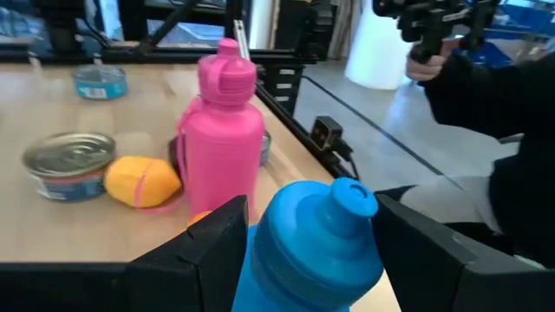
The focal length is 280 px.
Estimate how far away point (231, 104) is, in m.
0.218
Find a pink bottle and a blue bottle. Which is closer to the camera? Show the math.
Pink bottle: pixel (220, 126), depth ≈ 22.4 cm
Blue bottle: pixel (313, 268), depth ≈ 8.6 cm
Depths: 8.6 < 22.4
Closer: blue bottle
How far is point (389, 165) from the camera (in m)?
1.857
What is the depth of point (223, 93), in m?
0.215
